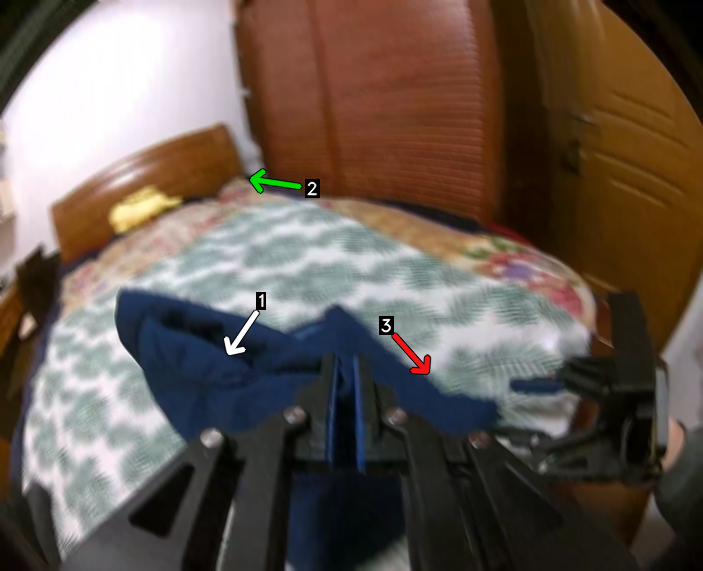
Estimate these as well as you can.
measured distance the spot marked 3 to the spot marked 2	159.9 cm
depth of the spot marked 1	15.3 cm
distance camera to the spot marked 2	152.4 cm
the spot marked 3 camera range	35.2 cm
